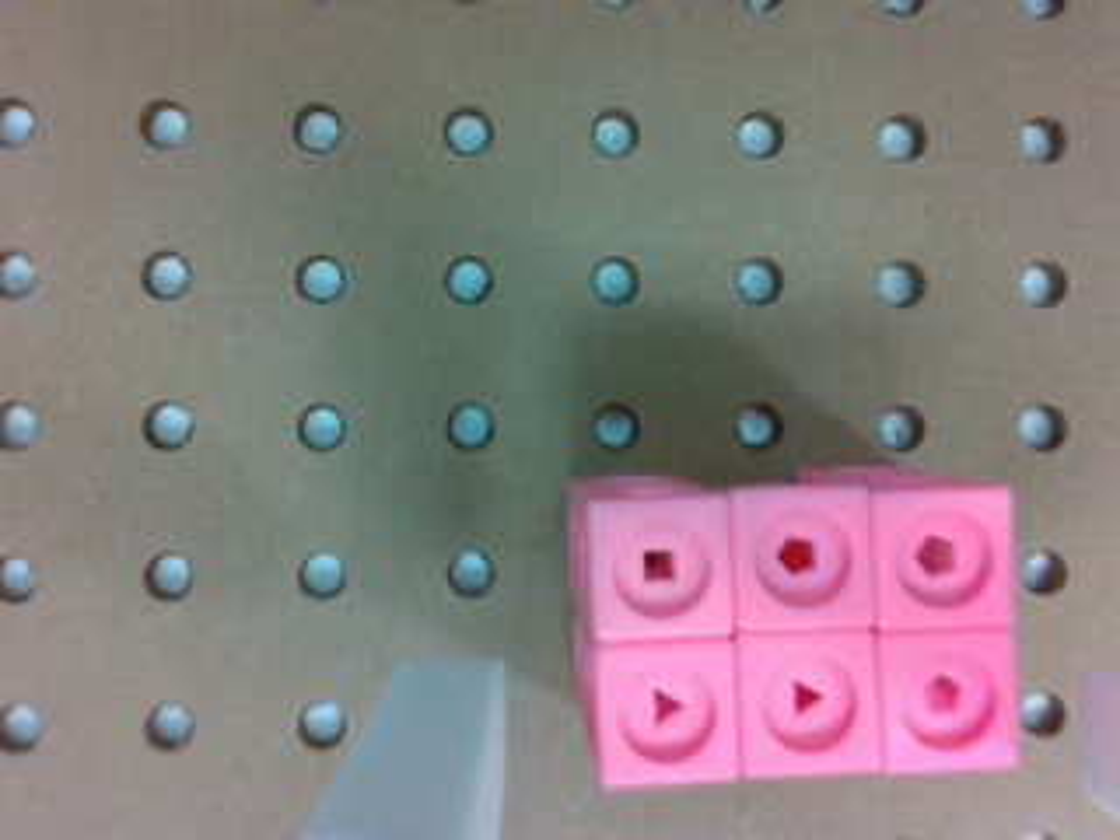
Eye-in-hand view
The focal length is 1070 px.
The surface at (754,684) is four centimetres above the table.
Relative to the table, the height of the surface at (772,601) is four centimetres.
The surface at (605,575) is four centimetres above the table.
